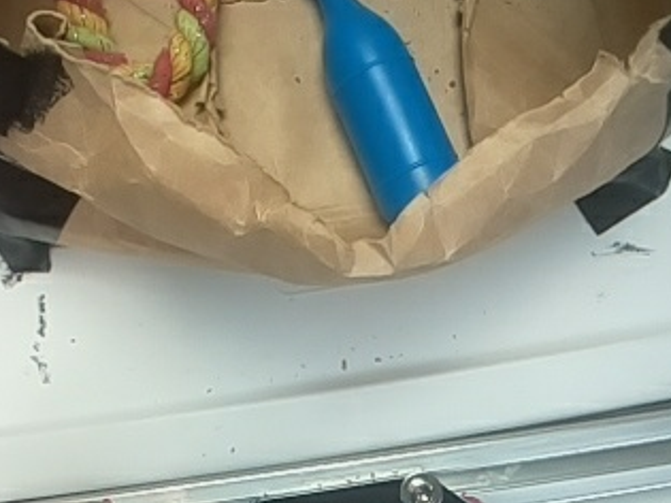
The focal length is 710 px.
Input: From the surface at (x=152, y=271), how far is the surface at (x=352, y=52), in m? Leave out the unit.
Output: 0.127
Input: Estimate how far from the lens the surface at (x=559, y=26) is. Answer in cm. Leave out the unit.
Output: 29.8
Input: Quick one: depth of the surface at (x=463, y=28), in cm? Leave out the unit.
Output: 30.2
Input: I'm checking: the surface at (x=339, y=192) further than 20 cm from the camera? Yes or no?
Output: yes
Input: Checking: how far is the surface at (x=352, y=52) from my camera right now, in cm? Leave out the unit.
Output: 28.4
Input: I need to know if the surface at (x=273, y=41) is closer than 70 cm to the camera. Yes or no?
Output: yes
